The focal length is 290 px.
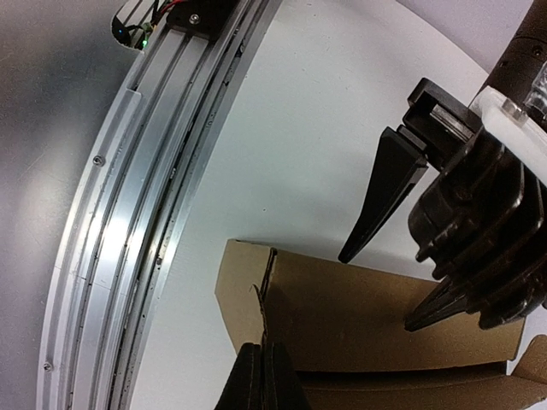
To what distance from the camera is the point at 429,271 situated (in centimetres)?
37.0

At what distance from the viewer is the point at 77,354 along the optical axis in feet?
0.81

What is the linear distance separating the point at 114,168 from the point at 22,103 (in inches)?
6.19

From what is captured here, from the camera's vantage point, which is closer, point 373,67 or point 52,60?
point 52,60

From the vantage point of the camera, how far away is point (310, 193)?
33.4 centimetres

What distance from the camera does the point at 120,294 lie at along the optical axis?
10.56 inches

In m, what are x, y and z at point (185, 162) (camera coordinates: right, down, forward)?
(-0.087, -0.045, 0.301)

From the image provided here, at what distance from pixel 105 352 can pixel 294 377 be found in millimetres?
285

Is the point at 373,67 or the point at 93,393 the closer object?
the point at 93,393

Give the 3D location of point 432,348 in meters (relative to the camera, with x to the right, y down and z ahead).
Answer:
(0.106, 0.091, 0.152)

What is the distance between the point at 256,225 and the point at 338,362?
19.5 cm

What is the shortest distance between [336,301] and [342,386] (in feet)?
0.16

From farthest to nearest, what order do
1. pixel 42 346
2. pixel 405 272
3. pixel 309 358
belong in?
1. pixel 405 272
2. pixel 42 346
3. pixel 309 358

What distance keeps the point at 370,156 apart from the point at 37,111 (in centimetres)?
41.2

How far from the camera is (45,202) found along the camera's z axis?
0.25 metres

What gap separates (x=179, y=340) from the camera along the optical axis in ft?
0.94

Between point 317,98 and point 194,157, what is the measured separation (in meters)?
0.17

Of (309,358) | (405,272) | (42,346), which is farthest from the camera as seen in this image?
(405,272)

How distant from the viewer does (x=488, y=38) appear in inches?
15.30

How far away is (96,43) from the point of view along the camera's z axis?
10.78 inches

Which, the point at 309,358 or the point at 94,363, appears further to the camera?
the point at 94,363

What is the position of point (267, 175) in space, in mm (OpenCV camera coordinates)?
(0, -33, 324)

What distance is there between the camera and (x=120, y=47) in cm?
28.2
